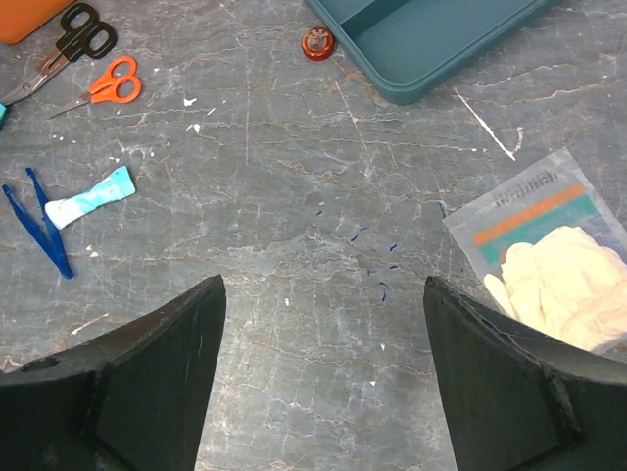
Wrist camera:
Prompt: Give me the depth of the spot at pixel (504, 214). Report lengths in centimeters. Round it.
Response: 28

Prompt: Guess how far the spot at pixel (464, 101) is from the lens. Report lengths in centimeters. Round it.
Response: 30

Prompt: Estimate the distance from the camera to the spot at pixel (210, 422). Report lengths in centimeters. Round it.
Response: 29

